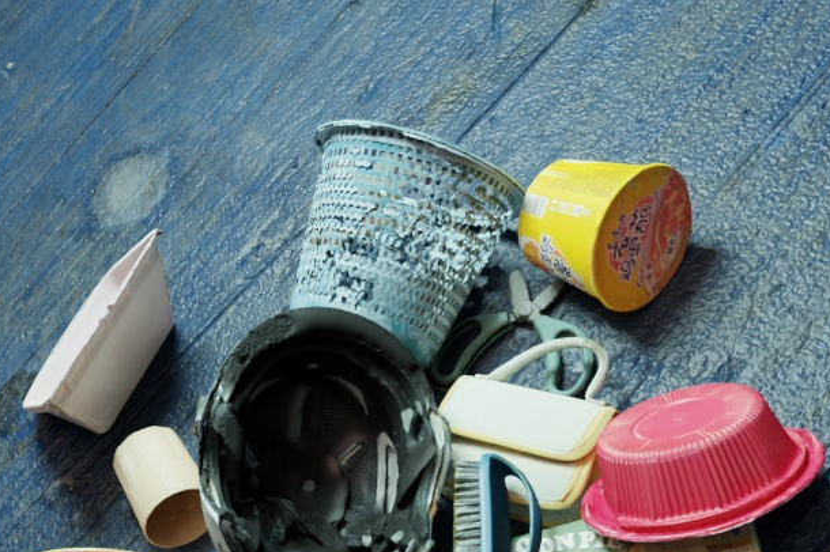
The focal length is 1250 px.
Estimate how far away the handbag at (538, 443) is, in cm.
115.0
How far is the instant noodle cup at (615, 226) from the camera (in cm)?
118.1
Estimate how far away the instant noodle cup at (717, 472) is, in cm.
101.5
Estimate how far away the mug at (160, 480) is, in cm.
131.7
